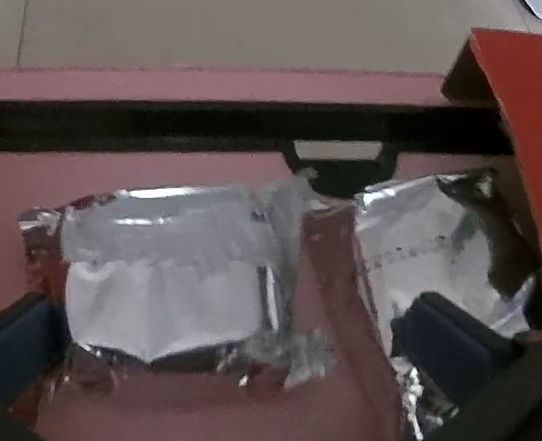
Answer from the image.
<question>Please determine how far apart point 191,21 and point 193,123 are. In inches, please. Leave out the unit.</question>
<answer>17.0</answer>
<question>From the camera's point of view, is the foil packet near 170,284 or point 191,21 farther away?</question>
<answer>point 191,21</answer>
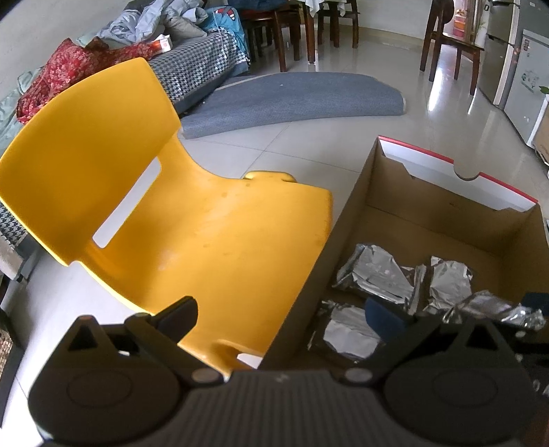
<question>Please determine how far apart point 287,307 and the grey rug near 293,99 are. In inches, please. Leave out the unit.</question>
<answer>37.1</answer>
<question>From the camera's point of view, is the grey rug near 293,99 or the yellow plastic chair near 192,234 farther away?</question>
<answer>grey rug</answer>
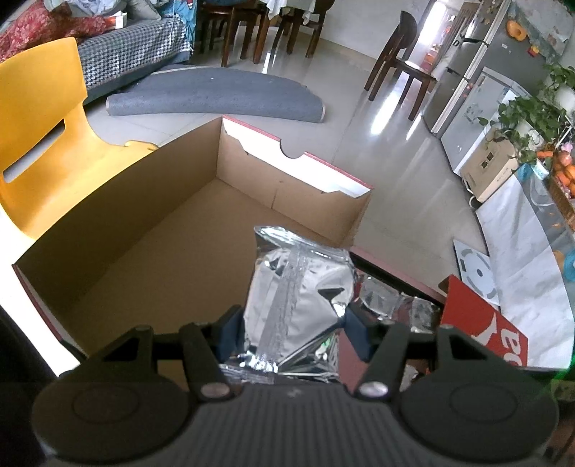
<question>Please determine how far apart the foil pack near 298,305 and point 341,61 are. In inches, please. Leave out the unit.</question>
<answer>123.9</answer>
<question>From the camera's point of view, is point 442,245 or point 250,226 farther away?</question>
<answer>point 442,245</answer>
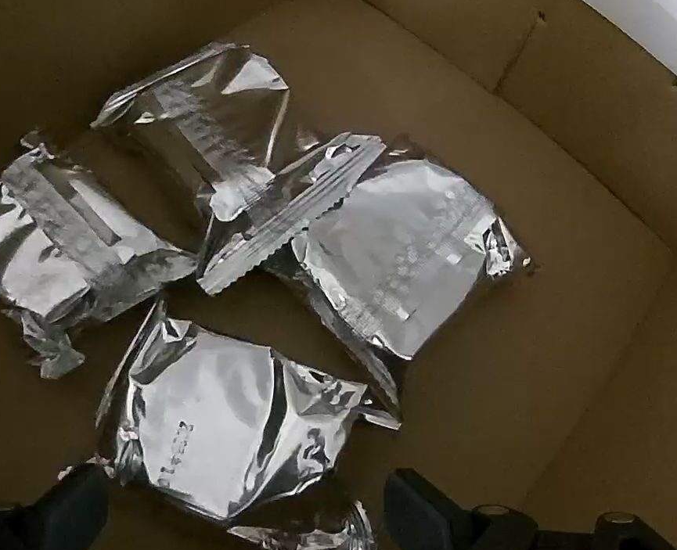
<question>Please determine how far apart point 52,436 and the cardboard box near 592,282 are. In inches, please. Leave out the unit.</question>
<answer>8.7</answer>
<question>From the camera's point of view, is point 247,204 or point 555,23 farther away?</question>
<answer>point 555,23</answer>
